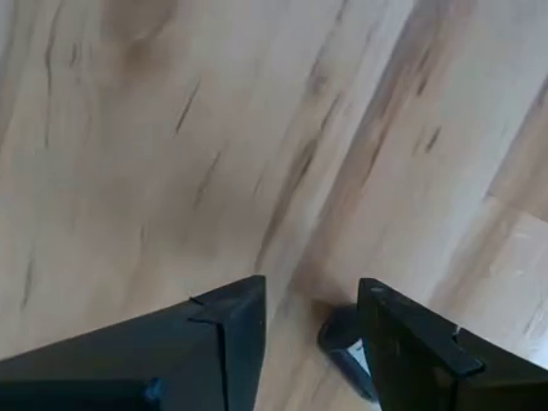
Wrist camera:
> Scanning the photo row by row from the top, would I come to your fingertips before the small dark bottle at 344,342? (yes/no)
Yes.
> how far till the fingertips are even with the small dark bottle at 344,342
0.3 inches.
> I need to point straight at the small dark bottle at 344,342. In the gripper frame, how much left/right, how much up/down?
Right by 0.4 inches, down by 0.8 inches.
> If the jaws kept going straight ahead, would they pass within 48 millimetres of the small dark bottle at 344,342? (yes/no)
Yes.
